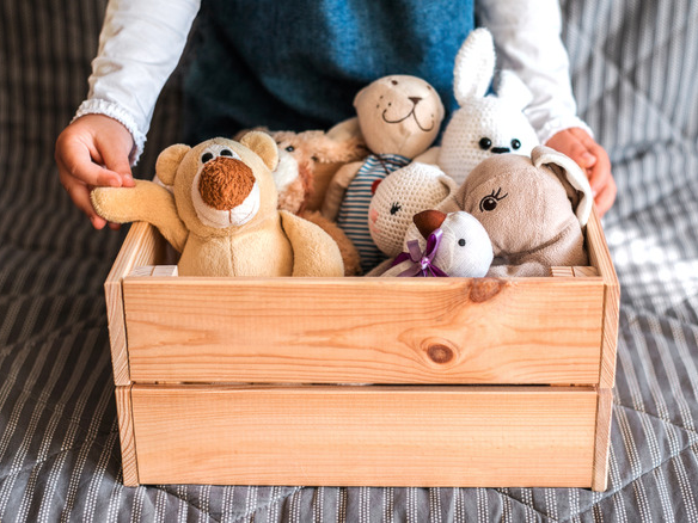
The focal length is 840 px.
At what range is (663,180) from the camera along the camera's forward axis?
1250mm

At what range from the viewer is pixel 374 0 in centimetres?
102

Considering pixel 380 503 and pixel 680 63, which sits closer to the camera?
pixel 380 503

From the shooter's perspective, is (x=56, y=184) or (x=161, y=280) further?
(x=56, y=184)

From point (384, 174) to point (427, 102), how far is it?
3.7 inches

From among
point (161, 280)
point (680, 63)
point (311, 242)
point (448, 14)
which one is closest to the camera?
point (161, 280)

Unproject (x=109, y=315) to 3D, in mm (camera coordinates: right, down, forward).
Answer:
(-187, 42, 660)

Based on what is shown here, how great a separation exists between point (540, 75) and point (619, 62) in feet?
0.79

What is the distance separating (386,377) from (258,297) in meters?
0.12

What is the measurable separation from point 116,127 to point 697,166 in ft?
2.79

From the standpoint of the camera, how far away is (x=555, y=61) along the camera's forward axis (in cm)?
107

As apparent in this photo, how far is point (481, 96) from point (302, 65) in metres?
0.24

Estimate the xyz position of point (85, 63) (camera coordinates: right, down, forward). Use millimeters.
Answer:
(-388, -291, 1250)

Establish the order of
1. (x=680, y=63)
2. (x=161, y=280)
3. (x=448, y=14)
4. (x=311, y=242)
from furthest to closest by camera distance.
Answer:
(x=680, y=63) → (x=448, y=14) → (x=311, y=242) → (x=161, y=280)

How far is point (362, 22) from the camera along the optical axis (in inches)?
39.9

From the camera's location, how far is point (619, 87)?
1.24 metres

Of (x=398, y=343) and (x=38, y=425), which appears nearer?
(x=398, y=343)

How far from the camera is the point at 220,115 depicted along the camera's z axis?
3.51ft

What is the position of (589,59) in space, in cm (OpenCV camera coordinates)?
(35, -30, 122)

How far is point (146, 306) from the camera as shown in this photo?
0.65 m

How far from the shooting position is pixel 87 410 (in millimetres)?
836

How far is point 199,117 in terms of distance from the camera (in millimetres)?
1093

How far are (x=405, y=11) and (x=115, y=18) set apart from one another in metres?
0.34
